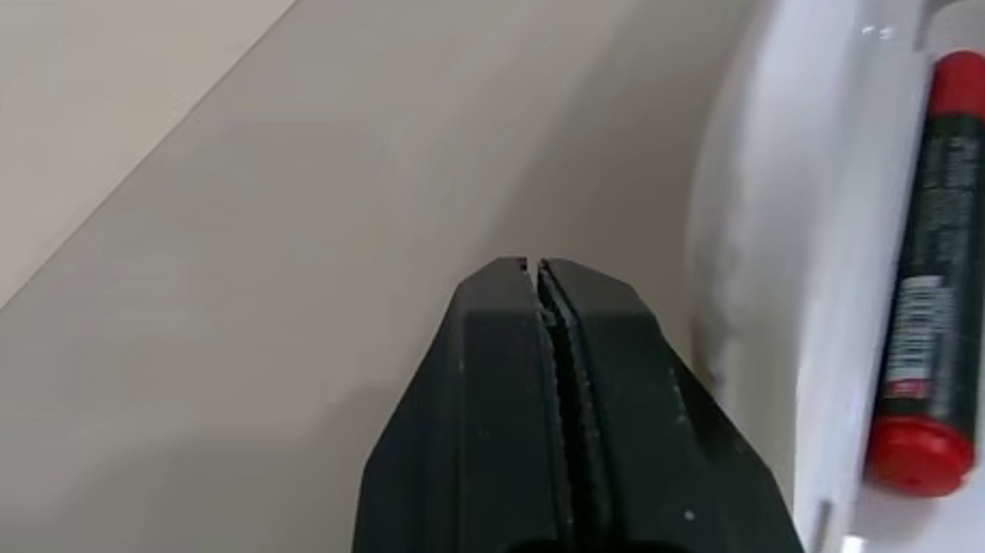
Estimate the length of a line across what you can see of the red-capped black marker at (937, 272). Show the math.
Physical size ≈ 1.5 cm
Edge pixels: (899, 266), (984, 280)
Size in the image = √((984 - 899)² + (280 - 266)²) = 86 px
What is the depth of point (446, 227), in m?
0.19
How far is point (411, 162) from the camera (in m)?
0.20
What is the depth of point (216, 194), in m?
0.20
